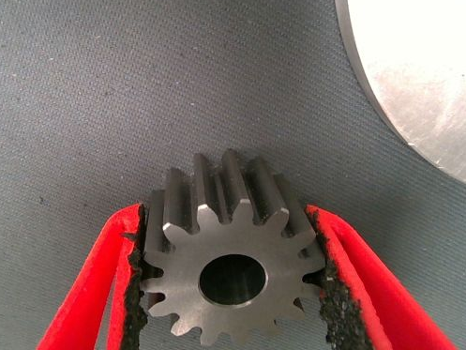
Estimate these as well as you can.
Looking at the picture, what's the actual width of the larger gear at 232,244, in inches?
1.3 in

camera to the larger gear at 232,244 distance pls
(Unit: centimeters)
7.5 cm

